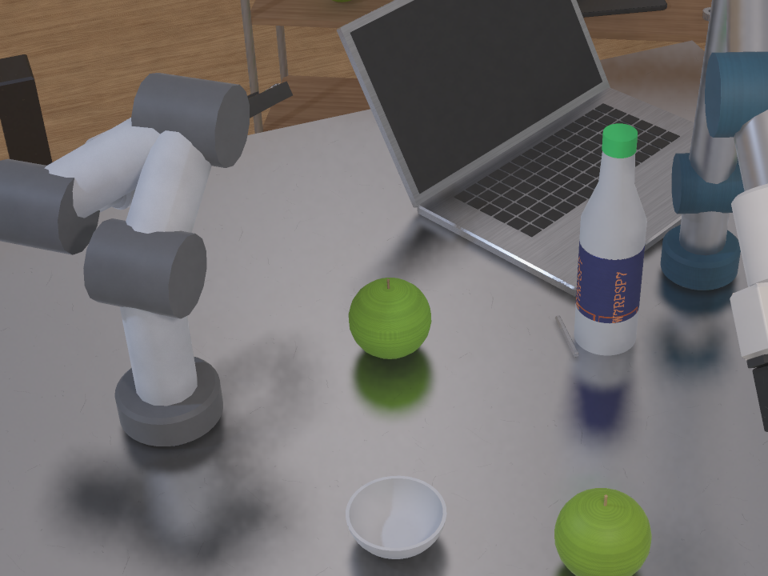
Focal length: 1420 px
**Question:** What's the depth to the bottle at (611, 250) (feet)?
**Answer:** approx. 4.2 ft

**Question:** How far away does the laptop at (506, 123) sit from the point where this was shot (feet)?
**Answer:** approx. 5.3 ft

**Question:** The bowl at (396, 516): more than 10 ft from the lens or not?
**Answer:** no

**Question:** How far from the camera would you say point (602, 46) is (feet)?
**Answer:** approx. 11.5 ft

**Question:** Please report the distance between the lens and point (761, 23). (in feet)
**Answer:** approx. 3.3 ft

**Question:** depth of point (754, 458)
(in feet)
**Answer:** approx. 4.1 ft

